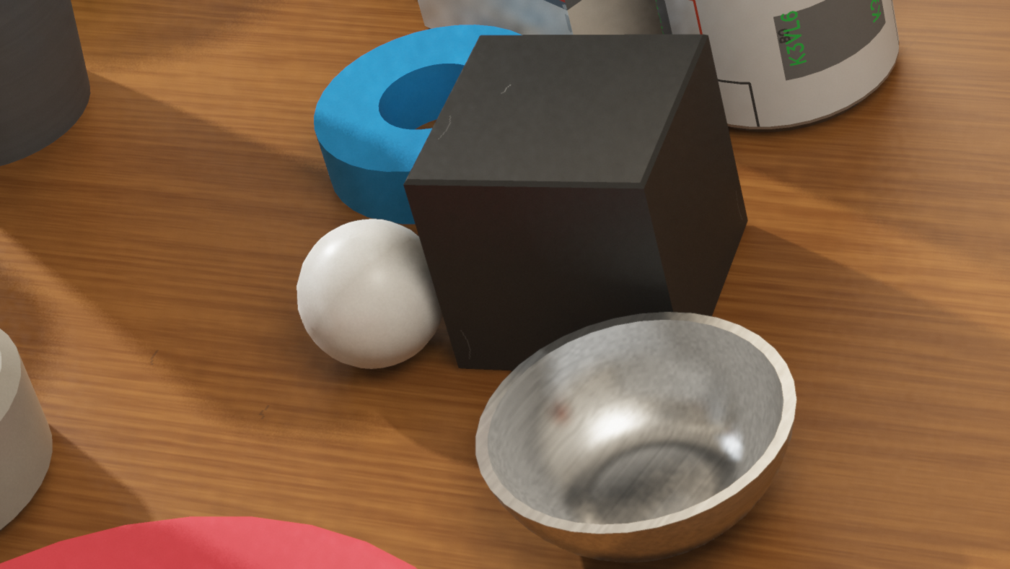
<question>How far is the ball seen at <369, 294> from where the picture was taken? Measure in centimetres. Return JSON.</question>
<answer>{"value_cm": 78.0}</answer>
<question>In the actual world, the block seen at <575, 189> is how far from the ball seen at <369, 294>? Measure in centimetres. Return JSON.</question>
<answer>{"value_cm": 6.9}</answer>
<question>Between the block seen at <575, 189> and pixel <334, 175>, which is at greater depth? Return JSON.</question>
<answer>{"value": "pixel <334, 175>"}</answer>
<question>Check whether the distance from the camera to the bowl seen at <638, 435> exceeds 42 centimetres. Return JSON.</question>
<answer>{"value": true}</answer>
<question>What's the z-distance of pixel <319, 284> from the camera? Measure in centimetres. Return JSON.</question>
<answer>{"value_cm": 78.5}</answer>
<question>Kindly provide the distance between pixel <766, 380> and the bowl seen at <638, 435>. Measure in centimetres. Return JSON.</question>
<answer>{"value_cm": 4.0}</answer>
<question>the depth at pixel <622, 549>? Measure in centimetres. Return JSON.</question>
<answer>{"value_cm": 70.2}</answer>
